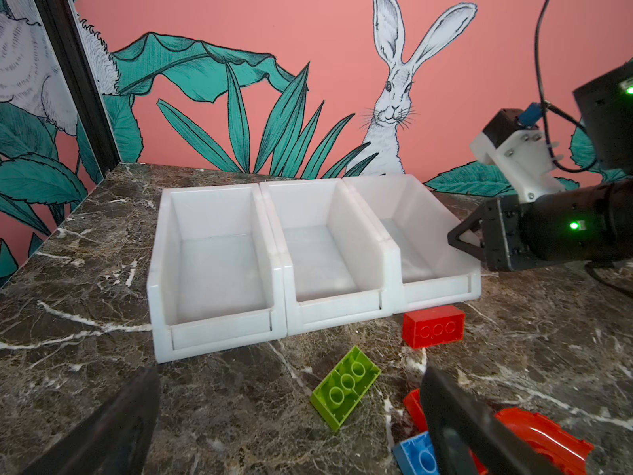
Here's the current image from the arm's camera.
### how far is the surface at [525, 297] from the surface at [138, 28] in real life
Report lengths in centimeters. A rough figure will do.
68 cm

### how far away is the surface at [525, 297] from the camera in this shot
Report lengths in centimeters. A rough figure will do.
40 cm

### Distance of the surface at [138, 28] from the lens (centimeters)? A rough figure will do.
38 cm

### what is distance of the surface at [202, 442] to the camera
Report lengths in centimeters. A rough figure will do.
22 cm

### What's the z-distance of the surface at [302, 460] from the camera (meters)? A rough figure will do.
0.22 m

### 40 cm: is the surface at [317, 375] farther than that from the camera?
No

